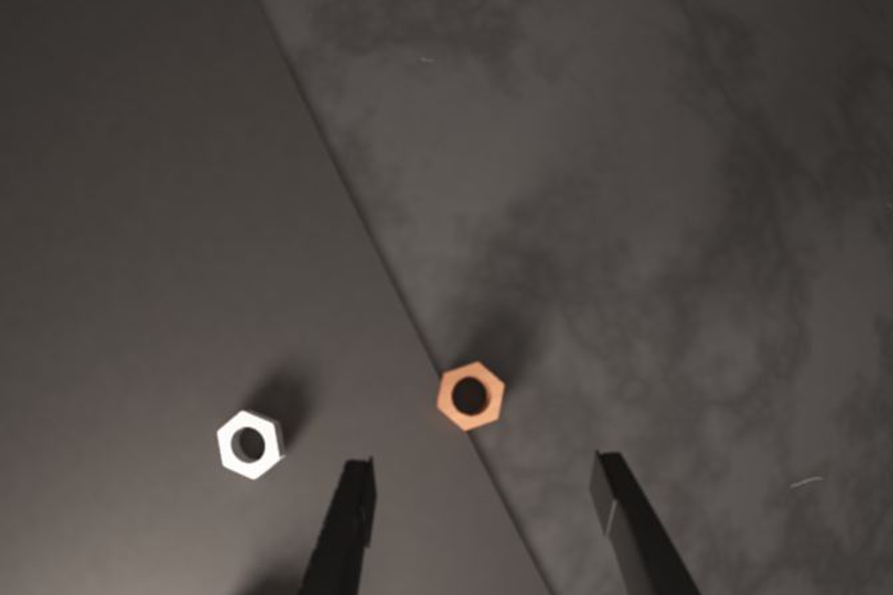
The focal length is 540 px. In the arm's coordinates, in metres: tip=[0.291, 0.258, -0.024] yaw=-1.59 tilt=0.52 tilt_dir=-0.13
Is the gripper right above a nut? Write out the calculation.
Nut: pixel (489, 403)
Where the gripper would land: (471, 458)
Error right in the picture ≈ 0.006 m
Error up in the picture ≈ 0.019 m
Picture right, in the arm's axes = (cos(yaw), sin(yaw)) = (cos(-1.59), sin(-1.59)) = (-0.019, -1.000)
Picture up, in the arm's axes = (-sin(yaw), cos(yaw)) = (1.000, -0.019)
Move = error right × picture right + error up × picture up = 0.006 × (-0.019, -1.000) + 0.019 × (1.000, -0.019) = (0.019, -0.006) m
Target = tip + move = (0.291, 0.258) + (0.019, -0.006) = (0.310, 0.252) m
Length of the move = √(0.019² + (-0.006)²) = 0.01992 m
Lined up (within 0.02 m)? 0.01992 < 0.02, so yes
